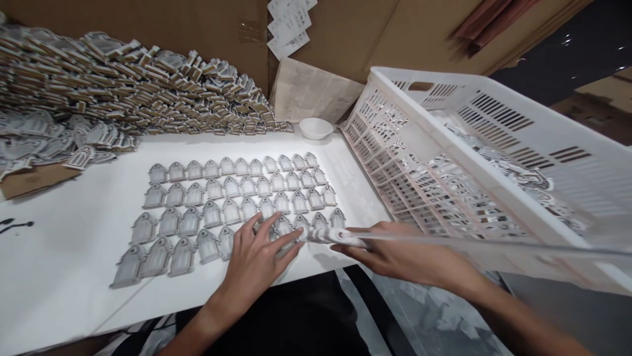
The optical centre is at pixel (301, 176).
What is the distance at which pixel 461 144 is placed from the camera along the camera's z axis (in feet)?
0.745

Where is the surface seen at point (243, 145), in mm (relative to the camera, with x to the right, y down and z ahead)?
(-180, -126, 478)

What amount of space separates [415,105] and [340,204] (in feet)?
1.029

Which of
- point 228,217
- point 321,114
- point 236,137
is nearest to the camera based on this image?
point 228,217

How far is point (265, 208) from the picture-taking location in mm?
362

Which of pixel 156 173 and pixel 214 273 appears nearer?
pixel 214 273

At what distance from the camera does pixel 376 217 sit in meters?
0.389

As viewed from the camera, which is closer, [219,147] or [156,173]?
[156,173]

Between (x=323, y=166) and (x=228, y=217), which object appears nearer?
(x=228, y=217)

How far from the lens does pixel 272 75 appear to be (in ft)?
1.402

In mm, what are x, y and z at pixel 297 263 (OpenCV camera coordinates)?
(-7, 227, 306)

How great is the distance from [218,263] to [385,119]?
1.760 ft

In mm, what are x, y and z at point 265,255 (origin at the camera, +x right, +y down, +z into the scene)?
(-59, 171, 251)

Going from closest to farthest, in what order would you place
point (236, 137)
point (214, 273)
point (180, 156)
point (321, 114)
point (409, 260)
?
point (409, 260), point (214, 273), point (180, 156), point (236, 137), point (321, 114)

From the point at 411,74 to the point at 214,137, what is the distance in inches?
23.93

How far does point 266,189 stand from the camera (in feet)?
1.289

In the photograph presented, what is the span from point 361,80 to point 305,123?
0.739 feet

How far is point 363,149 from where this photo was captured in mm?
484

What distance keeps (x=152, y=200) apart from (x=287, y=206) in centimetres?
29.2

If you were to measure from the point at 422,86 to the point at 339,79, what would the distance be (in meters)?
0.252

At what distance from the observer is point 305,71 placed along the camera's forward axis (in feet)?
1.307

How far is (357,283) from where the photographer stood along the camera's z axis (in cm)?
40.0

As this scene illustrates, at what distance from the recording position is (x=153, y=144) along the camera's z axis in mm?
438
